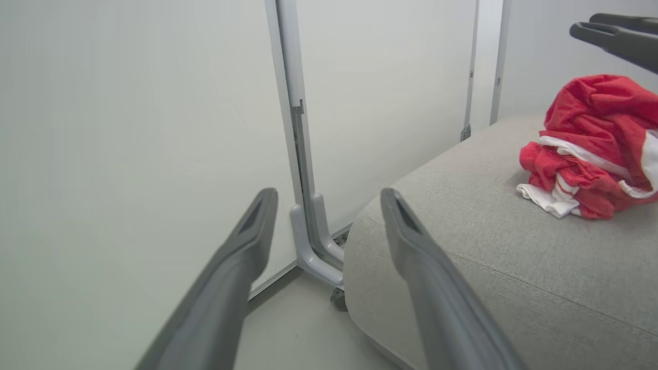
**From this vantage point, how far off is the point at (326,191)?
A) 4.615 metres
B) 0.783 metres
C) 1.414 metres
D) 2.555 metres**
B

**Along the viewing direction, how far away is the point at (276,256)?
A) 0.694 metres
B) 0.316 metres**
A

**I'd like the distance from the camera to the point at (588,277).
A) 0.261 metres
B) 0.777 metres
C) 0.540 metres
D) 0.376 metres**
A

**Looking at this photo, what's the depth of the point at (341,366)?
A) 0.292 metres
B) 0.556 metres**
B

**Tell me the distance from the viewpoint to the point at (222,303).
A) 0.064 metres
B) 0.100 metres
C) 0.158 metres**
A

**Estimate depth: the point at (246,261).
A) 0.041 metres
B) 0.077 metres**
B

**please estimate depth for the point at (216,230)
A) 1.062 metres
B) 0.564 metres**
B

